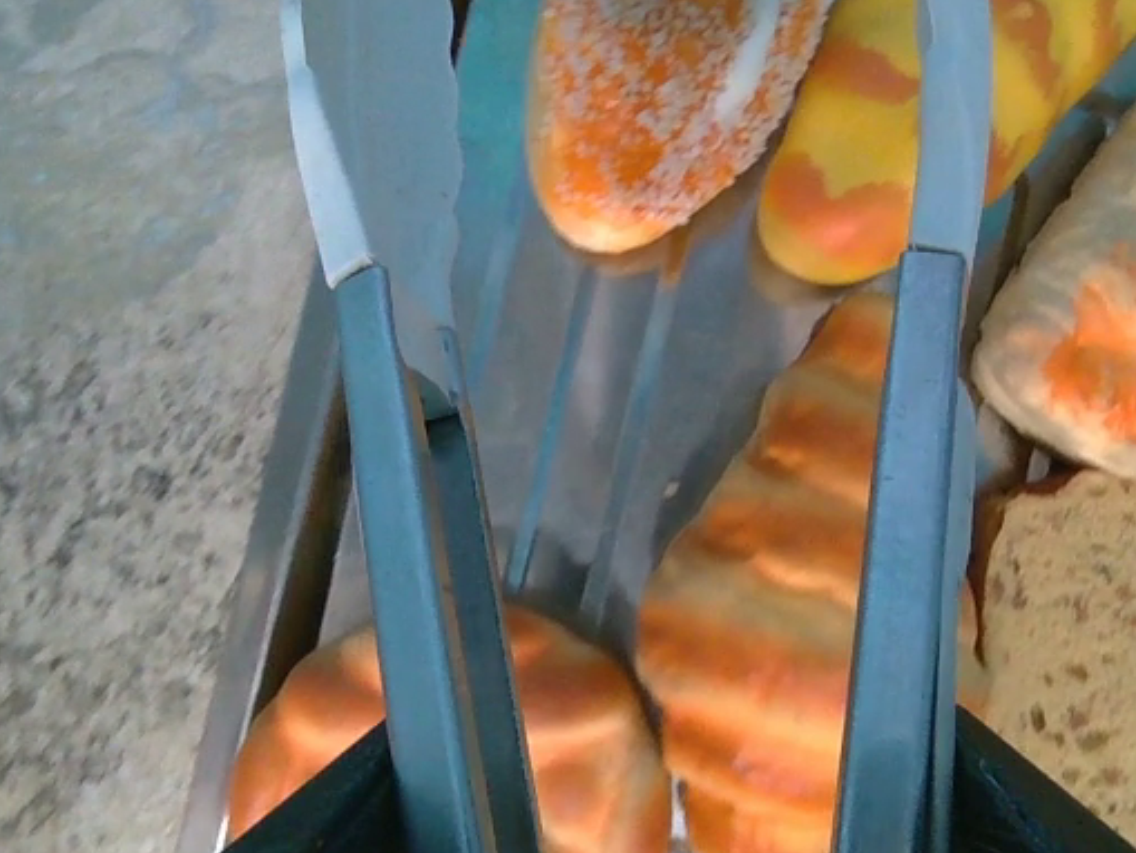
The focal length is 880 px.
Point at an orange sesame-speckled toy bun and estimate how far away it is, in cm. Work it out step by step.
Pixel: (679, 32)
Opposite edges: (532, 87), (793, 87)
Size in the image = 793 - 532 = 261 px
True size ≈ 5.8 cm
Depth = focal length × true size / size in the image = 880 × 5.8 / 261 = 19.6 cm
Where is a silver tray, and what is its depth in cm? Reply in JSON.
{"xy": [621, 380], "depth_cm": 23.0}
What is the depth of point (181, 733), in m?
0.229
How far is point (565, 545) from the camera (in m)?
0.230
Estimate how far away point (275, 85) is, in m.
0.229
